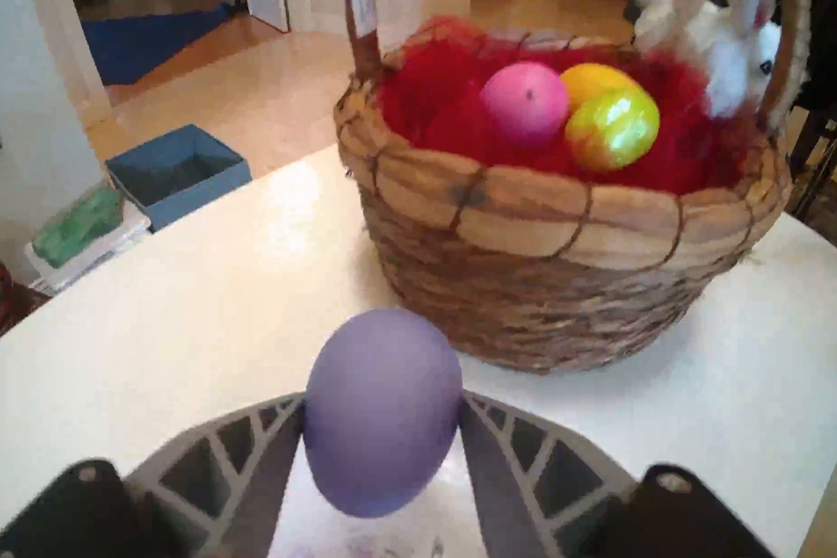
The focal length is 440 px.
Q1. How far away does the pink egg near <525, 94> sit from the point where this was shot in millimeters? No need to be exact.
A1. Around 185 mm

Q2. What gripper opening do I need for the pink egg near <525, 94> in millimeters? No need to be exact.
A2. Around 34 mm

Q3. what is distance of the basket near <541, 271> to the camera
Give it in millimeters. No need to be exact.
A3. Around 173 mm

